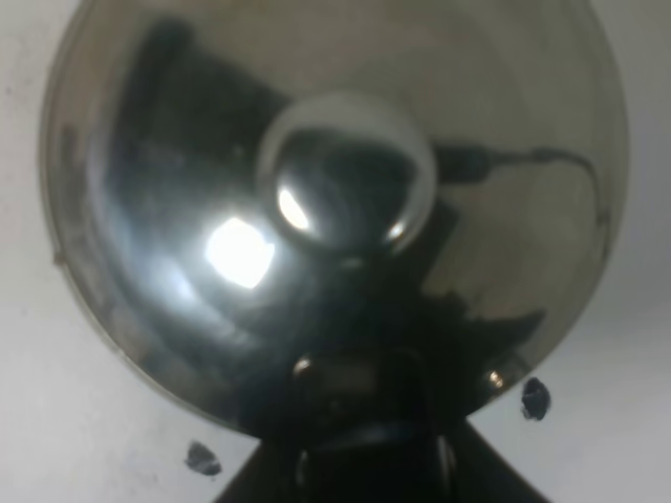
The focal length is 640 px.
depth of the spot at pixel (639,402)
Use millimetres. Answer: about 181 mm
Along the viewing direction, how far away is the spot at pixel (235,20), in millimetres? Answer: about 165 mm
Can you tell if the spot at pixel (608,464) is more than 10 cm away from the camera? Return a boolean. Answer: false
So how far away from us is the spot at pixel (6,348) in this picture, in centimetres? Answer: about 17.8 cm
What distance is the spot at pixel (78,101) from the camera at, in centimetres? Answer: about 16.7 cm
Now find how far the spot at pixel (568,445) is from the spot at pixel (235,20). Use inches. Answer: about 5.1 in
